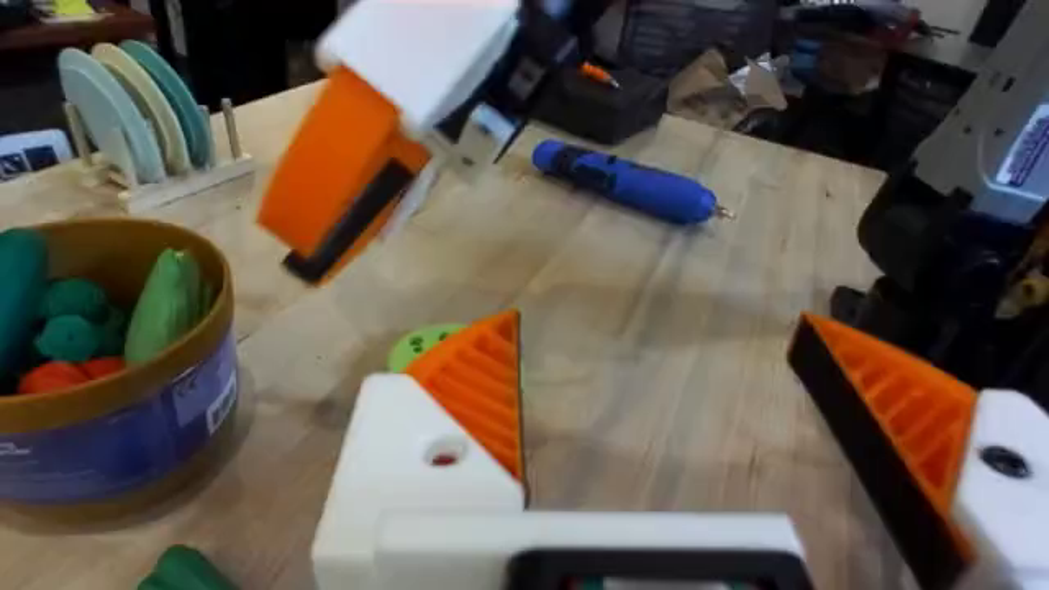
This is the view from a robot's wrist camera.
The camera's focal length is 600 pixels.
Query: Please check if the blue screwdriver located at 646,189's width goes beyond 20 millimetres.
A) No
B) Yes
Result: B
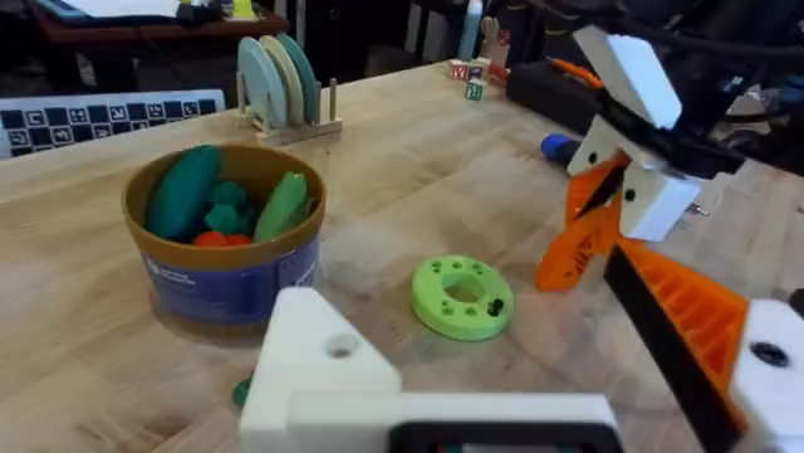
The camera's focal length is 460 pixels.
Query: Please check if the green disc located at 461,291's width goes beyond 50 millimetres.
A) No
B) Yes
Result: B
